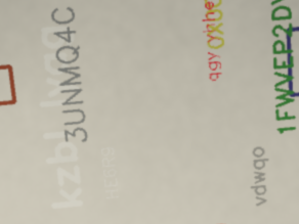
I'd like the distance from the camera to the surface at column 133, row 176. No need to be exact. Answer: 180 mm
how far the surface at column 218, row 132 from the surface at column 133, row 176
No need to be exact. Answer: 28 mm
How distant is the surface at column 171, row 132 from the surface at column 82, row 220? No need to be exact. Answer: 38 mm
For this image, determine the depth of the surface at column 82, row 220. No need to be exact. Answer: 182 mm
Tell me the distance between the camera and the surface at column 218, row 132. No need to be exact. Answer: 177 mm
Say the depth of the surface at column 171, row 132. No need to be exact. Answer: 177 mm
